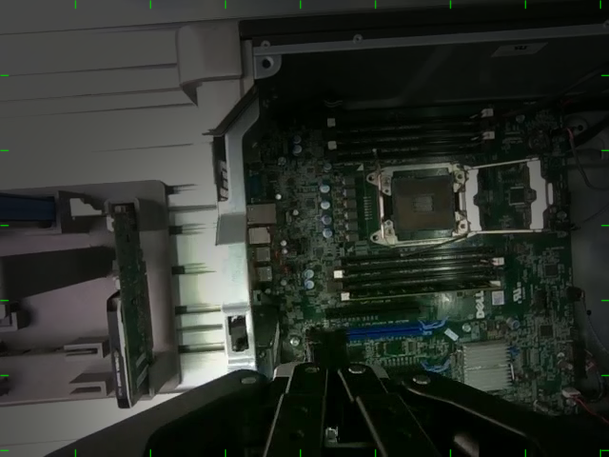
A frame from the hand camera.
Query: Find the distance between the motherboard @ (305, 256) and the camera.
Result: 35.3 cm
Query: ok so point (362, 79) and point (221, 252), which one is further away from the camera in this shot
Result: Point (362, 79)
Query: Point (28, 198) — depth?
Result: 29.4 cm
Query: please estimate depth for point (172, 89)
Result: 36.4 cm
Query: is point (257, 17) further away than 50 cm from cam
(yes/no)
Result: No
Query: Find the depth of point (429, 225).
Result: 35.2 cm
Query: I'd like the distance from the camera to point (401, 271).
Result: 35.3 cm
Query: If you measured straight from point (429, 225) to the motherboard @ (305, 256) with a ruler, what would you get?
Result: 12.0 cm
